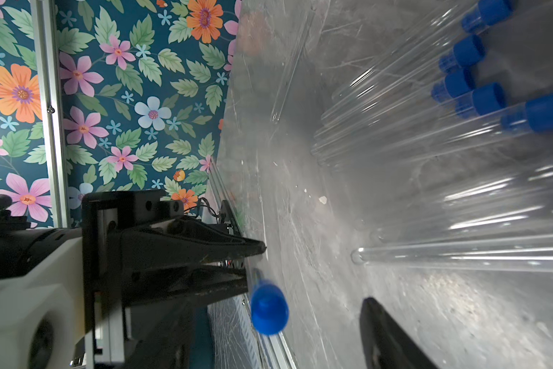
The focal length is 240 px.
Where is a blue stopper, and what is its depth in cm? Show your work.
Pixel: (544, 111)
Edges: (540, 98), (551, 131)
Size in pixels = √((551 − 540)² + (131 − 98)²) = 35 px
Real size ≈ 1.6 cm
Depth = focal length × real size ÷ size in pixels = 240 × 1.6 ÷ 35 = 11.0 cm
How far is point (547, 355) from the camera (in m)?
0.12
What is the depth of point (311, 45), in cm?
30.1
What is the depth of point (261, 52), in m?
0.44
